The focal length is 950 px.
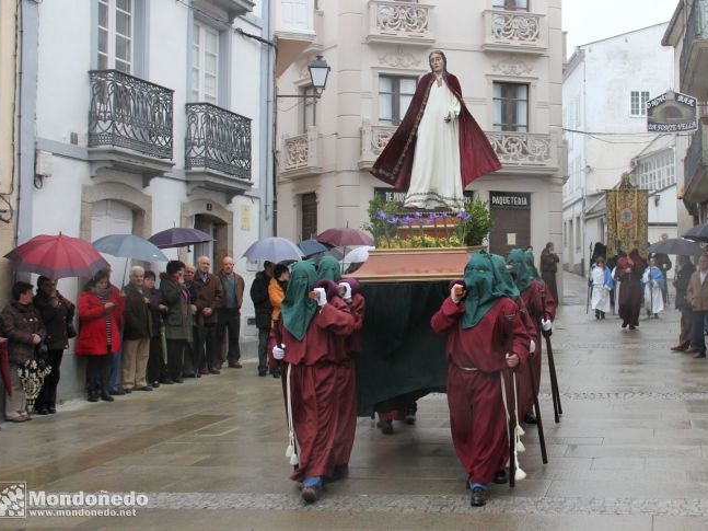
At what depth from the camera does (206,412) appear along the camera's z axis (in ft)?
38.2

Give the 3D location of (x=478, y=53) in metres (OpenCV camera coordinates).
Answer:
(3.83, -6.52, 29.27)

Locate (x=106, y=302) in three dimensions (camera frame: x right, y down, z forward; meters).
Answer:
(-3.29, 0.49, 12.72)

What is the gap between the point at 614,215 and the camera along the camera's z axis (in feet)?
109

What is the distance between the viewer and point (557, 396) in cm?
998

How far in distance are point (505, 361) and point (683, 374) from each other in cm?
746

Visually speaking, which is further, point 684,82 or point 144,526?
point 684,82

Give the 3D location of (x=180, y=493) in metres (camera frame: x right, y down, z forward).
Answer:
(-1.34, 1.76, 7.38)

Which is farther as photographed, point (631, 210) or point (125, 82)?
point (631, 210)

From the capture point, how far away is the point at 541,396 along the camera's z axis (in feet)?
39.0

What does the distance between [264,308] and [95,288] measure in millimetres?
3378

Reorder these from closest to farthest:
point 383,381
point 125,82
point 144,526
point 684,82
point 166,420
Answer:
point 144,526
point 383,381
point 166,420
point 125,82
point 684,82

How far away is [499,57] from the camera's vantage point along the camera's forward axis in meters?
29.4

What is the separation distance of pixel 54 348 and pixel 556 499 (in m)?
7.03

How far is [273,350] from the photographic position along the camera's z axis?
7.53 metres

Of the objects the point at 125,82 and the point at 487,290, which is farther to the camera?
the point at 125,82

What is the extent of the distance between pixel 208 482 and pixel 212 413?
12.7ft

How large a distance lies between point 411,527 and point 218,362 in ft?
32.8

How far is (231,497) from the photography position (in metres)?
7.19

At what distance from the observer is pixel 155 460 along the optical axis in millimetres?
8723

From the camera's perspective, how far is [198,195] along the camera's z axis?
1678cm

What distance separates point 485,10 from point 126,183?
1768 centimetres

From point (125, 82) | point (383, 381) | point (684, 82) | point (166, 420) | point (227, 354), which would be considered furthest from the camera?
point (684, 82)
